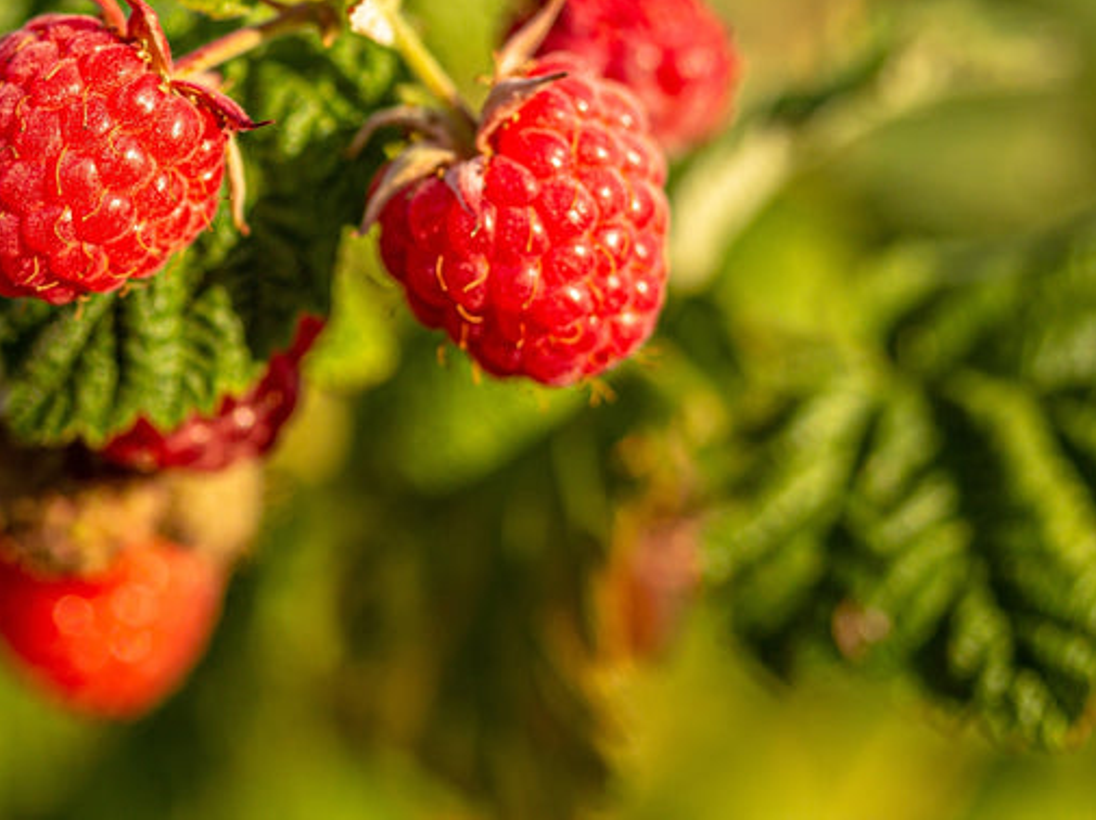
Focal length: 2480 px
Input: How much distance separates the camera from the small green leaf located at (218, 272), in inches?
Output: 6.7 inches
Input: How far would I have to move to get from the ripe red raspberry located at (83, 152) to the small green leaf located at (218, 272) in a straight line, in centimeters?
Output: 1.6 centimeters
